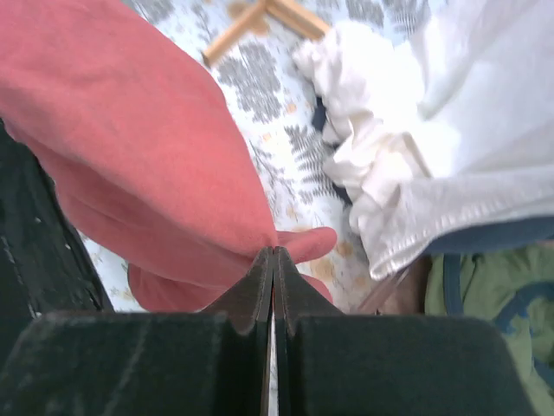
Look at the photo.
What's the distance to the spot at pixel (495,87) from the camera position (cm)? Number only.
34.2
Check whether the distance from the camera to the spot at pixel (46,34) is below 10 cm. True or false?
false
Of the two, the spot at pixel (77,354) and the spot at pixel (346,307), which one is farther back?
spot at pixel (346,307)
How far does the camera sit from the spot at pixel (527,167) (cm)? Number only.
23.1
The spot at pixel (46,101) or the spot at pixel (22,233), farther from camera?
spot at pixel (22,233)
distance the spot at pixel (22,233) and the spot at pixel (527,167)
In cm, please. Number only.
51.8
